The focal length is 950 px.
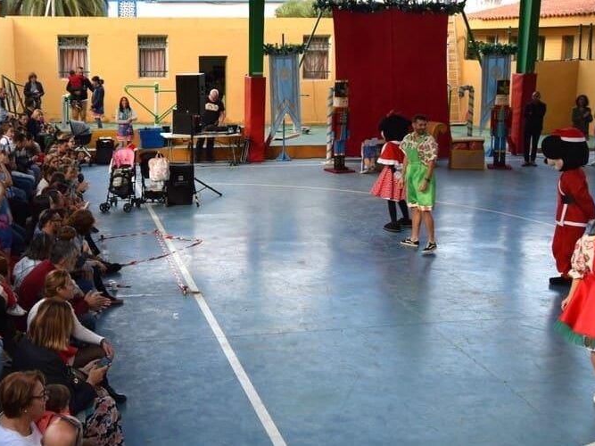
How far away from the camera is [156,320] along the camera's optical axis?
28.1 feet

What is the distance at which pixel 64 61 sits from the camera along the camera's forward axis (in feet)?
96.1

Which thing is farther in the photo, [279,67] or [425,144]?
[279,67]

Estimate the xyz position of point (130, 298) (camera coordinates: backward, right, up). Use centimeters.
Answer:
(-928, -164, -74)

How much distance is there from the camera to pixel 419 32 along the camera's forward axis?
2011 centimetres

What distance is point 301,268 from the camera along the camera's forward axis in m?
10.6

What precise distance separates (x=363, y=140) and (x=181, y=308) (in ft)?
38.0

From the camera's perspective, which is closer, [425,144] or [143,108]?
[425,144]

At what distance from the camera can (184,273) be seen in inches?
406

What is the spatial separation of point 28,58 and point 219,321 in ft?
73.7

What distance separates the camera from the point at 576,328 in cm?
677

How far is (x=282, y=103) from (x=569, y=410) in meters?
14.8

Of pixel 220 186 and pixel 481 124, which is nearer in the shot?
pixel 220 186

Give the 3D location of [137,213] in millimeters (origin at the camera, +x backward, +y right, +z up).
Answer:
(-13930, -2357, 139)

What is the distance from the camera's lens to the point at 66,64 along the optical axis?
29.3 meters

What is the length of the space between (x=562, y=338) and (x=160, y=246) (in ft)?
17.1

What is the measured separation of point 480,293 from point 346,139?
9.89 metres

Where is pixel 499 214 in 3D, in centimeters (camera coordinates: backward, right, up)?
(-1402, 289, 12)

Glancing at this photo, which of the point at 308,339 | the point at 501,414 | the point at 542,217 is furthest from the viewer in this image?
the point at 542,217

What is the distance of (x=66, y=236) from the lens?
782cm

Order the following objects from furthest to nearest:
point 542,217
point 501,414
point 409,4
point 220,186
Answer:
point 409,4 → point 220,186 → point 542,217 → point 501,414

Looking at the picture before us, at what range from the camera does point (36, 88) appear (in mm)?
23027

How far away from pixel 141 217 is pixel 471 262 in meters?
5.00
